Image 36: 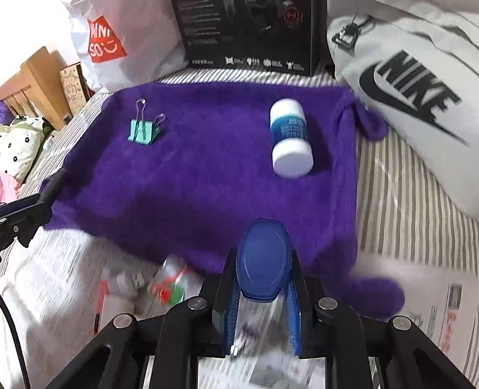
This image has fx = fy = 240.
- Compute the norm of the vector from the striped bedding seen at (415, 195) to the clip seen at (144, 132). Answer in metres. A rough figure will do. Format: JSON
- {"answer_m": 0.31}
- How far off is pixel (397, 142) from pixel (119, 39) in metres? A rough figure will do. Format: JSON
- {"answer_m": 0.40}
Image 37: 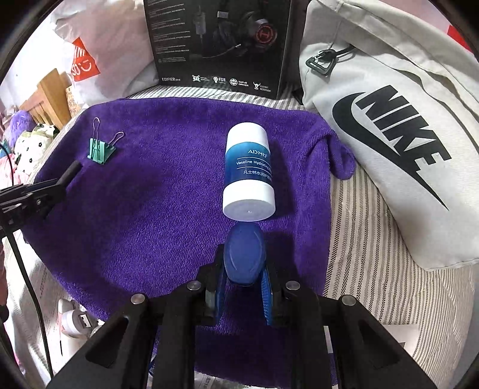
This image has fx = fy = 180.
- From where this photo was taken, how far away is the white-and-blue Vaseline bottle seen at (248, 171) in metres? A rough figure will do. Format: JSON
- {"answer_m": 0.12}
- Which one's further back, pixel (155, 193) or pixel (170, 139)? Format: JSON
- {"answer": "pixel (170, 139)"}
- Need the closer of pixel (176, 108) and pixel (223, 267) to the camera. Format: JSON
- {"answer": "pixel (223, 267)"}
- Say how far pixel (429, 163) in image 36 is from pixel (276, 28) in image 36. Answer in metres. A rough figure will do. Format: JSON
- {"answer_m": 0.26}
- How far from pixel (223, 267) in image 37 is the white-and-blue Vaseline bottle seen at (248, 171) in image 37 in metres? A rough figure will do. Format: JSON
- {"answer_m": 0.06}
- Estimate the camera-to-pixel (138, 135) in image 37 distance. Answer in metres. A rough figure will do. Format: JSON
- {"answer_m": 0.18}
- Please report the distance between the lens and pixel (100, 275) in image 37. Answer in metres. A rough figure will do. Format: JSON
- {"answer_m": 0.11}
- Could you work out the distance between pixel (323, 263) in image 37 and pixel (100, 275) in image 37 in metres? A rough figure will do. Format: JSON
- {"answer_m": 0.17}
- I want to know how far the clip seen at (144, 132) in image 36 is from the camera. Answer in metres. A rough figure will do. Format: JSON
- {"answer_m": 0.28}
